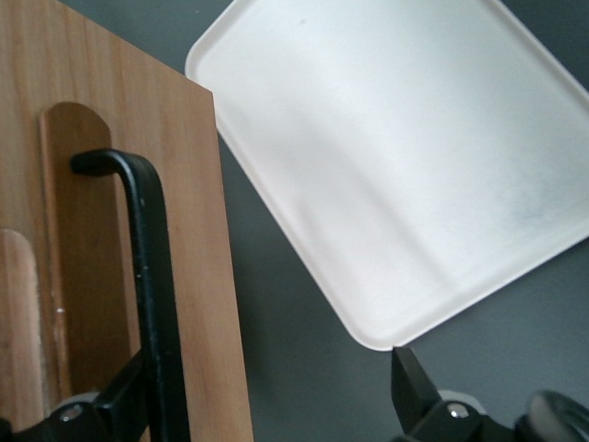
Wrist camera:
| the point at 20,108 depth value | 6 inches. |
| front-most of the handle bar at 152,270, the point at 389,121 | The handle bar at 152,270. |
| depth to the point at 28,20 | 6 inches. |
